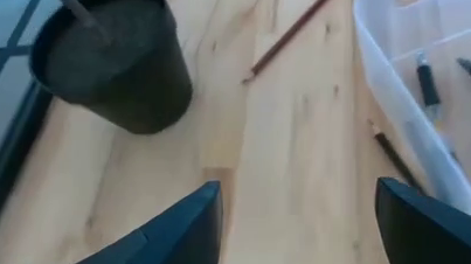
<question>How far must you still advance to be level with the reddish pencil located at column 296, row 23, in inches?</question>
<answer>12.1 in.</answer>
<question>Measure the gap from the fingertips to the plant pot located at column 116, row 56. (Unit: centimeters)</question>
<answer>24.1 cm.</answer>
